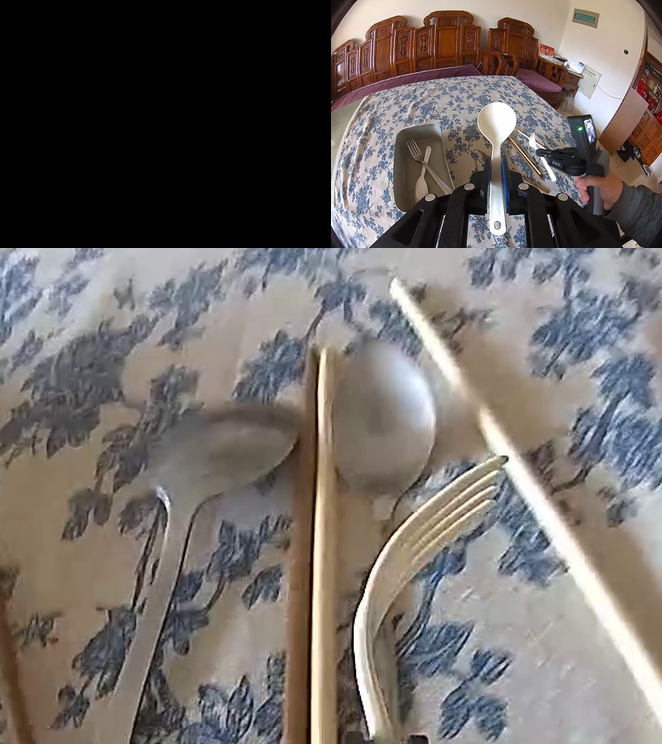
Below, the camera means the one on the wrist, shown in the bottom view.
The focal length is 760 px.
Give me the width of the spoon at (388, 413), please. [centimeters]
About 3.0 centimeters
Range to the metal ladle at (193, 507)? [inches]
About 8.2 inches
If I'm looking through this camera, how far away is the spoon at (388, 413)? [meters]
About 0.216 meters
